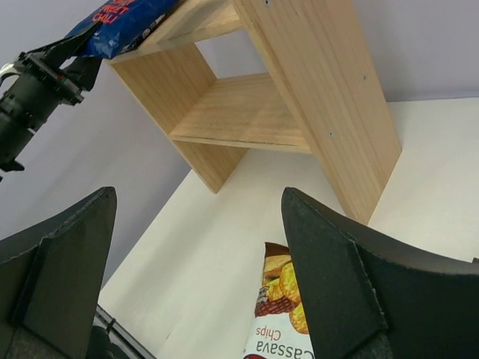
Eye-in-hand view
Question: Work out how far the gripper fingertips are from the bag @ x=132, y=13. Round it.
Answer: 13 inches

